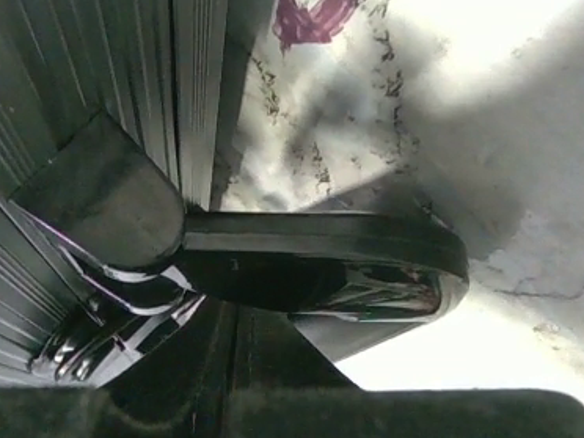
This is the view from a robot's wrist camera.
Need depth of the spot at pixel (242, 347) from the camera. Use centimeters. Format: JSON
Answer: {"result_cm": 9.7}
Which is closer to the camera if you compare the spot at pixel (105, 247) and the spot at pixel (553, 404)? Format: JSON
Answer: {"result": "spot at pixel (553, 404)"}
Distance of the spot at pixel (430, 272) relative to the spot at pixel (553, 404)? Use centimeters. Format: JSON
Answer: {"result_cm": 6.2}
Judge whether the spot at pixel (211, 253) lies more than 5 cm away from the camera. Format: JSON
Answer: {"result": true}
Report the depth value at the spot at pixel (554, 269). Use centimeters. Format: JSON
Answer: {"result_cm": 9.8}
